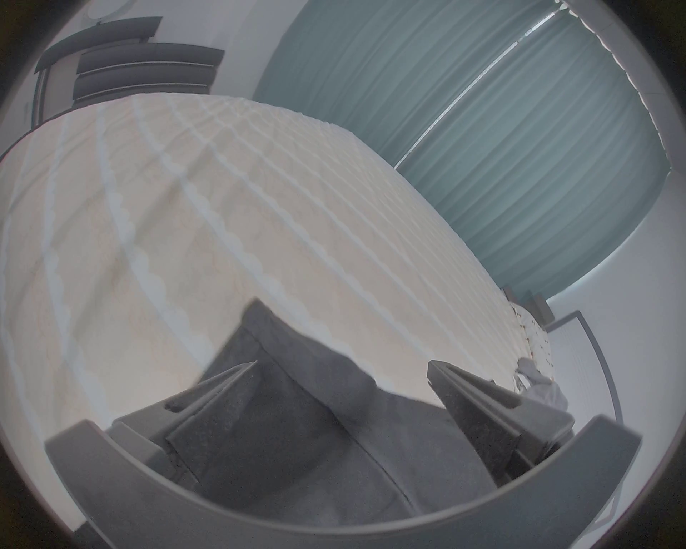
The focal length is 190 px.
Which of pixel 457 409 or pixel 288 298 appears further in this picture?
pixel 288 298

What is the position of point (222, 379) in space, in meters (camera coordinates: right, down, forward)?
(-0.052, 0.046, 0.066)

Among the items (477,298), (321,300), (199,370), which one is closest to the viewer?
(199,370)

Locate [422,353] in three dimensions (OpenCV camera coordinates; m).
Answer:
(0.107, 0.104, 0.222)

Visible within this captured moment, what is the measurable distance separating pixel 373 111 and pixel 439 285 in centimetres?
140.0

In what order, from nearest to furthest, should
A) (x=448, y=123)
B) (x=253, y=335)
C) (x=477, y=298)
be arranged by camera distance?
(x=253, y=335) < (x=477, y=298) < (x=448, y=123)

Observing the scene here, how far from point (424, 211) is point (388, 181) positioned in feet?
0.698

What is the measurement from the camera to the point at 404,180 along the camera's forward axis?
0.903m

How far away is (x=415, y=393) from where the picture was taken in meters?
0.177

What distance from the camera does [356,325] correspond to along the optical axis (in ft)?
0.616

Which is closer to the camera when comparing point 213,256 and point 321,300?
point 213,256

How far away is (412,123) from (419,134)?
9.7 centimetres

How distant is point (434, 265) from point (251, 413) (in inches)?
17.10

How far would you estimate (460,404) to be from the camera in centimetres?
6.1

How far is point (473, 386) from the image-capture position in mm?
62

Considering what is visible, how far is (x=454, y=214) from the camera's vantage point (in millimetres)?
1204

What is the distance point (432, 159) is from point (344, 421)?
1472mm

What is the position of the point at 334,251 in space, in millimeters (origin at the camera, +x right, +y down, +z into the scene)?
(-9, -30, 232)

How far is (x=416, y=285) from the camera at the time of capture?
30.7 cm

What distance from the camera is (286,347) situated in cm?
13.1

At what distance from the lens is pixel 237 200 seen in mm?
185

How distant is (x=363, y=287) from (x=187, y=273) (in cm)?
18.2

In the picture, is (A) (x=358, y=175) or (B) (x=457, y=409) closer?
(B) (x=457, y=409)
